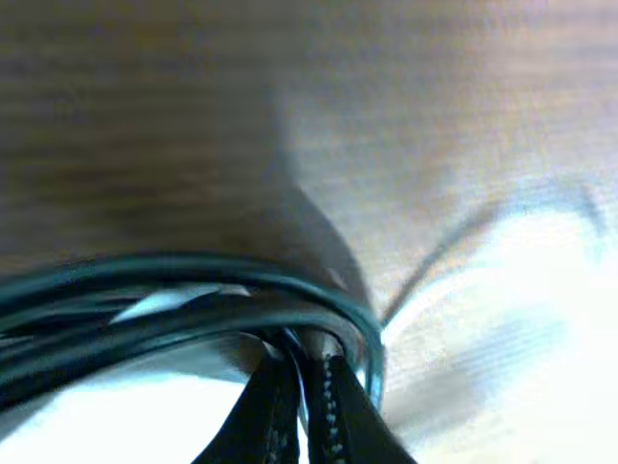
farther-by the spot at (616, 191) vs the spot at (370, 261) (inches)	1
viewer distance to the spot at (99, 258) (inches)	3
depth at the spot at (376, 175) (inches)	3
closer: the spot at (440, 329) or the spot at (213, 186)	spot at (213, 186)
